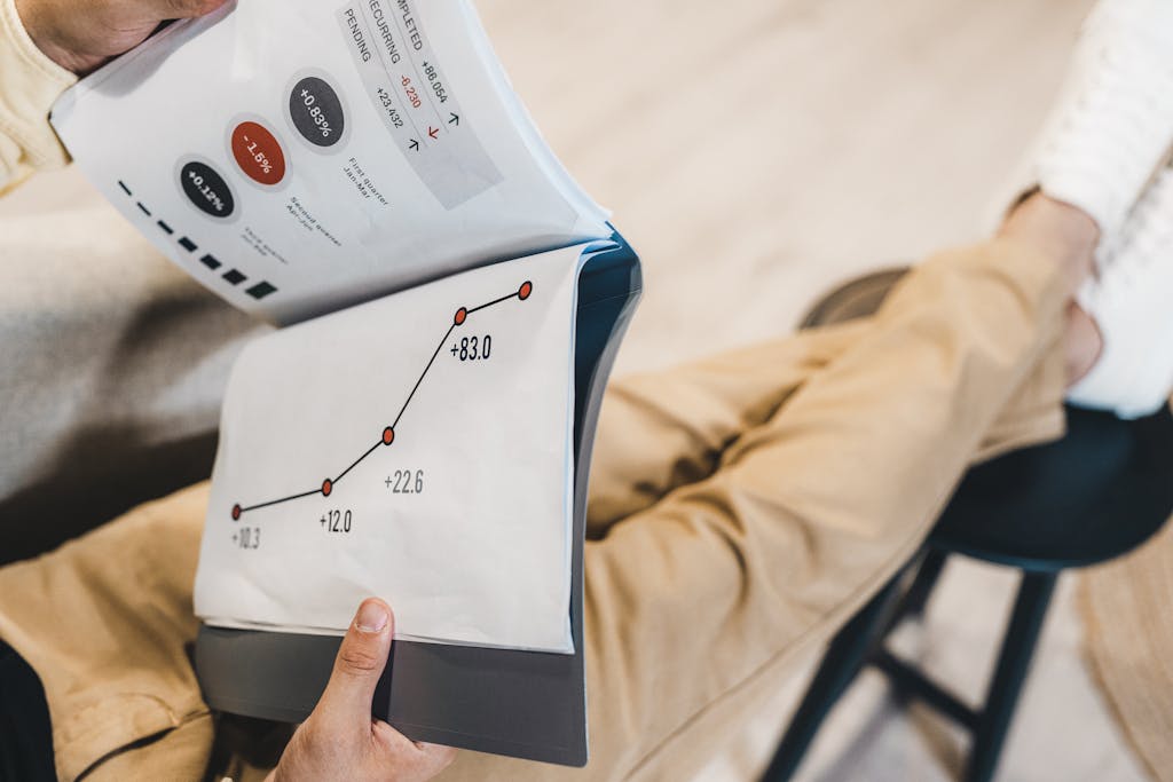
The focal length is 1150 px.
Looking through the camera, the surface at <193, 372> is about 84.3 centimeters away.
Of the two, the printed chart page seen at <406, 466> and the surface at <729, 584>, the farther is the surface at <729, 584>.
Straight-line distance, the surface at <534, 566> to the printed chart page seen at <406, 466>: 9.7 centimeters.
